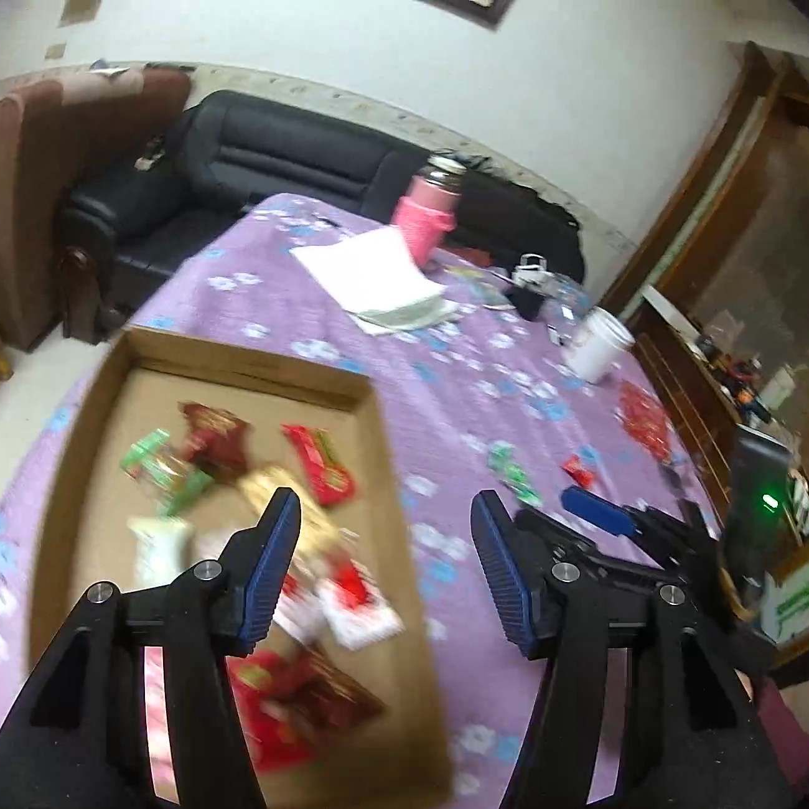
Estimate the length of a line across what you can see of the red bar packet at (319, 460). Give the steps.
True size ≈ 6.2 cm
Endpoints: (303, 426), (341, 503)
Size in pixels = √((341 - 303)² + (503 - 426)²) = 86 px
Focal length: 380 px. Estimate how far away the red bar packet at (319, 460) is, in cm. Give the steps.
Distance from the camera = focal length × true size / size in pixels = 380 × 6.2 / 86 = 27.4 cm
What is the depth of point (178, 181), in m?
1.110
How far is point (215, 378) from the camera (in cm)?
27.6
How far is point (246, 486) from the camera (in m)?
0.227
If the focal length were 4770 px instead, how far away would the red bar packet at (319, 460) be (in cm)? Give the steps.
Distance from the camera = focal length × true size / size in pixels = 4770 × 6.2 / 86 = 343.9 cm
